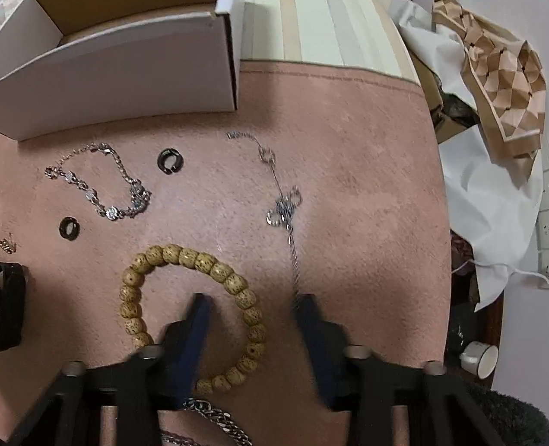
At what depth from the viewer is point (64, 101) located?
0.104 m

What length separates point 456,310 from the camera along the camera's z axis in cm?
56.2

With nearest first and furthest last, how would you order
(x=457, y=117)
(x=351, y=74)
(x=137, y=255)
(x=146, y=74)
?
1. (x=146, y=74)
2. (x=137, y=255)
3. (x=351, y=74)
4. (x=457, y=117)

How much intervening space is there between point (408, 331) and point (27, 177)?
270 mm

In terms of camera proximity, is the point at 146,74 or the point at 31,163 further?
the point at 31,163

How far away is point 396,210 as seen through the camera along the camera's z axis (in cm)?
14.1

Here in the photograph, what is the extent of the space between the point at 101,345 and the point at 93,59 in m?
0.149

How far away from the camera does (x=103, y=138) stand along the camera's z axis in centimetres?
13.4

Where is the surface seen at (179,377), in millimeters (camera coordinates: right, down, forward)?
(-27, 45, 64)

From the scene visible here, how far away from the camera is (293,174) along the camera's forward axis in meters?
0.139

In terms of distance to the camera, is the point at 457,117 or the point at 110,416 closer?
the point at 110,416

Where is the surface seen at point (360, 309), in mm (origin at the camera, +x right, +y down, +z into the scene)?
(46, 45, 131)

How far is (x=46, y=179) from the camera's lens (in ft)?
0.415

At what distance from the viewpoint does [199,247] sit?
129mm

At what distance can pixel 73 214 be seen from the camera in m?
0.125

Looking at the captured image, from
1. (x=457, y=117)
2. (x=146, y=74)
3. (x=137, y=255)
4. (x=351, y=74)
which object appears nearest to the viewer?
(x=146, y=74)

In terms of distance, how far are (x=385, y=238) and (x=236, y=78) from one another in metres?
0.116

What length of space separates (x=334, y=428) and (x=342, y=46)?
0.248 m

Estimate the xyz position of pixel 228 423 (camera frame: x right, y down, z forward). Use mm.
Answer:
(-23, 110, 114)

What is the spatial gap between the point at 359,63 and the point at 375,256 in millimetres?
129

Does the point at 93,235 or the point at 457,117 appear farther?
the point at 457,117

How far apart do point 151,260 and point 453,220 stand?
559mm

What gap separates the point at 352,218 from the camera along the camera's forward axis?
13.8cm
